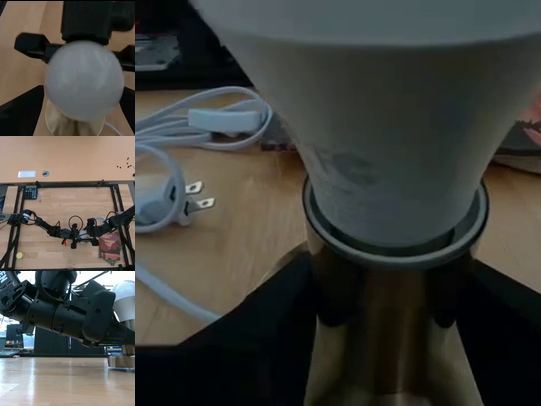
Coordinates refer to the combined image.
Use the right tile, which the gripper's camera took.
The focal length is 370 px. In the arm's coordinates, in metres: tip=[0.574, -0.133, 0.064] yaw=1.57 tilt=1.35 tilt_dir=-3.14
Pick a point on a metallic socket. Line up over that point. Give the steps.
Metallic socket: at (394, 299)
Where the gripper would land: (377, 365)
Offset right in the image ~ -0.001 m
Offset up in the image ~ -0.028 m, ignoring height (the point only appears above the landing spot because of the viewpoint)
Image right, in the arm's axes = (cos(yaw), sin(yaw)) = (cos(1.57), sin(1.57)) = (0.001, 1.000)
Image up, in the arm's axes = (-sin(yaw), cos(yaw)) = (-1.000, 0.001)
Move = offset right * image right + offset up * image up = -0.001 * (0.001, 1.000) + (-0.028) * (-1.000, 0.001) = (0.028, -0.001) m
Target = tip + move = (0.574, -0.133) + (0.028, -0.001) = (0.602, -0.134) m
Distance to move = sqrt(0.028**2 + (-0.001)**2) = 0.028 m
Lined up before moving (within 0.02 m)? 0.028 >= 0.02, so no
